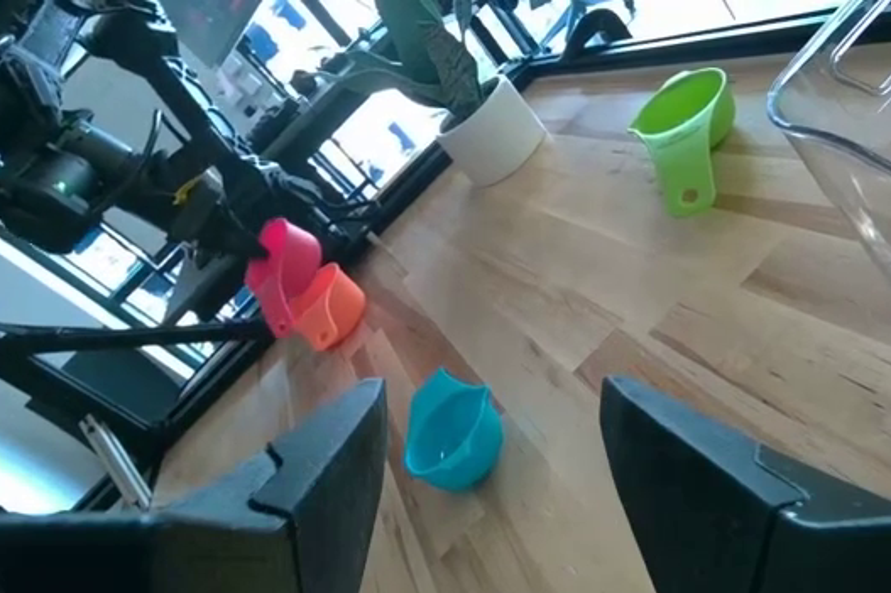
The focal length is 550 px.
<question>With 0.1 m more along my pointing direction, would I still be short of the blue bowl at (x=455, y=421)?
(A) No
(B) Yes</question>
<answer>B</answer>
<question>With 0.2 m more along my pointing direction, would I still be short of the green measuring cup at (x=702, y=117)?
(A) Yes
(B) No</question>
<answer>A</answer>
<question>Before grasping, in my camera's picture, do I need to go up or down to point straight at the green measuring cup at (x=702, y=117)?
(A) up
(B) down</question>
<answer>A</answer>
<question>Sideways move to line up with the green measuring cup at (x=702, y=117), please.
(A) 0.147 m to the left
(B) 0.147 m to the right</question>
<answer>B</answer>
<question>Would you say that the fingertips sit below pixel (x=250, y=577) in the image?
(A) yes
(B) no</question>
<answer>B</answer>
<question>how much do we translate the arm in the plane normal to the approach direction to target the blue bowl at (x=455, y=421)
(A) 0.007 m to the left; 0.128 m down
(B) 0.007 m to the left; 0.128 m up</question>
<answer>A</answer>
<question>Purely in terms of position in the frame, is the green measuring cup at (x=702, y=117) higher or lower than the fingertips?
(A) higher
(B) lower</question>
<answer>A</answer>
